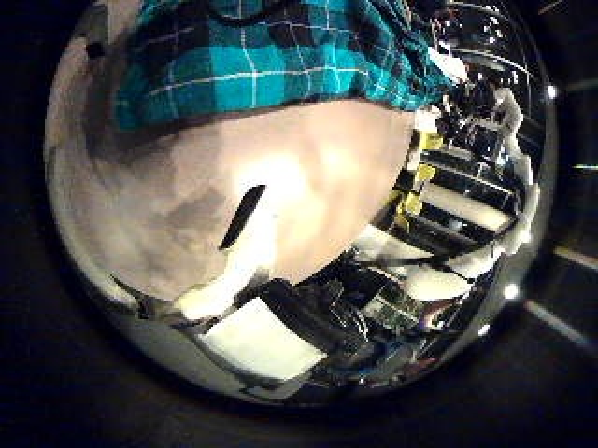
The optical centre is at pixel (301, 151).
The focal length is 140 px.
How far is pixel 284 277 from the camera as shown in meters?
0.18

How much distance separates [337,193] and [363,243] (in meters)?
0.33

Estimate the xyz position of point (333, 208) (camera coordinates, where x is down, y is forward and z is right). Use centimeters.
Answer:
(8.7, 20.3, 4.9)

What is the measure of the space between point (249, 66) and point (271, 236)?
163 mm

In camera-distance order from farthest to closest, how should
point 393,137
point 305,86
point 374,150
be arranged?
point 393,137 > point 374,150 > point 305,86

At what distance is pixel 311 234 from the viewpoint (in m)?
0.19

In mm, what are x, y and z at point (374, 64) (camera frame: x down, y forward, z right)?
(-103, 138, 87)

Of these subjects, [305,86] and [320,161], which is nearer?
[305,86]

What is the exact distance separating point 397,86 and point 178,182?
0.28m

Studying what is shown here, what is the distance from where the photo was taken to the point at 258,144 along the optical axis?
0.11 m

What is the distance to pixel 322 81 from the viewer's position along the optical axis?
0.11 metres

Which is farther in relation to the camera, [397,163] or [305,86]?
[397,163]

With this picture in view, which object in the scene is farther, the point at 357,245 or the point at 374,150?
the point at 357,245

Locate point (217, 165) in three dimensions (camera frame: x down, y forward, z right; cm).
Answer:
(1.1, 9.6, -6.2)

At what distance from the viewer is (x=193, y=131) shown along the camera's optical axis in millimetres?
81

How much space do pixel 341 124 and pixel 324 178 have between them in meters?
0.07

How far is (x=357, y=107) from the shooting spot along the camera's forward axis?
0.591ft

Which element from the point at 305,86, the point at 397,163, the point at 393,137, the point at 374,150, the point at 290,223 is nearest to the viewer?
the point at 305,86

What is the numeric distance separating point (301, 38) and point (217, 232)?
0.17 metres

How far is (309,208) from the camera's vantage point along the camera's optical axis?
0.17 metres

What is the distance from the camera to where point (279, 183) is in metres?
0.13

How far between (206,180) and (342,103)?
159 mm

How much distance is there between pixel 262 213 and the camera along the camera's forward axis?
13.0 cm
